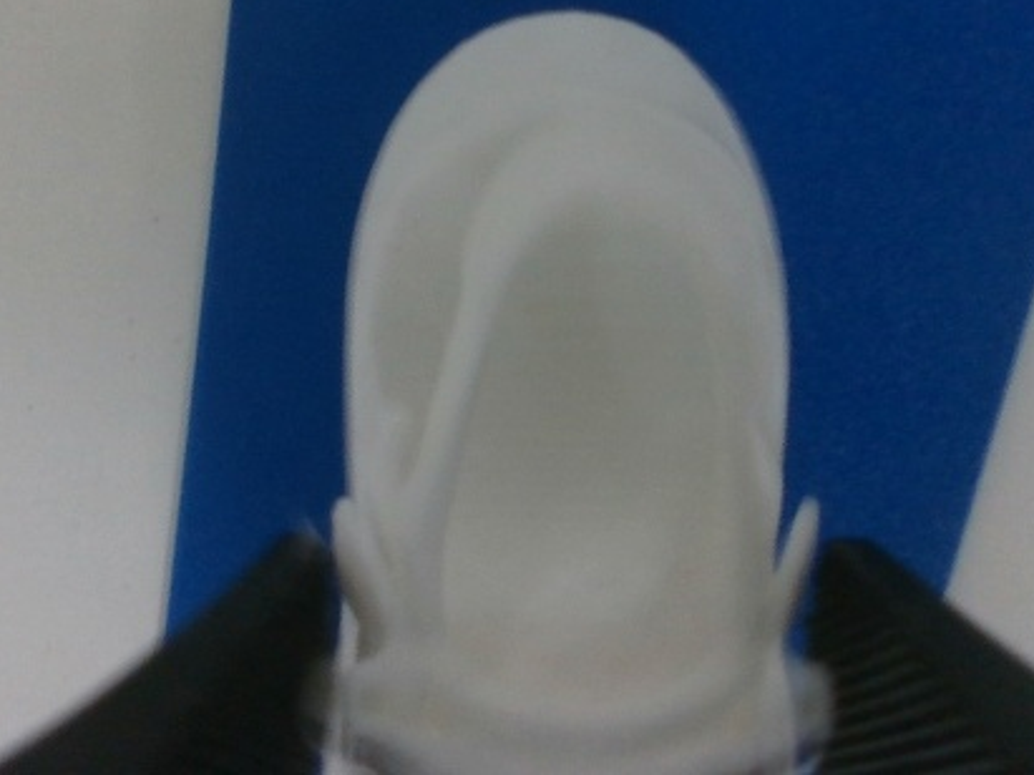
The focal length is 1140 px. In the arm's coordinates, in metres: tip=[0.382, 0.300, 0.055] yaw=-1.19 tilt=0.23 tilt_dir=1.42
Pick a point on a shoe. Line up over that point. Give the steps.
Shoe: at (564, 348)
Going straight down, the gripper lands at: (586, 552)
Offset right in the image ~ -0.004 m
Offset up in the image ~ 0.022 m
Image right, in the arm's axes = (cos(yaw), sin(yaw)) = (cos(-1.19), sin(-1.19)) = (0.372, -0.928)
Image up, in the arm's axes = (-sin(yaw), cos(yaw)) = (0.928, 0.372)
Move = offset right * image right + offset up * image up = -0.004 * (0.372, -0.928) + 0.022 * (0.928, 0.372) = (0.019, 0.012) m
Target = tip + move = (0.382, 0.300) + (0.019, 0.012) = (0.401, 0.312) m
Distance to move = sqrt(0.019**2 + 0.012**2) = 0.022 m
Lined up to begin with (within 0.02 m)? 0.022 >= 0.02, so no
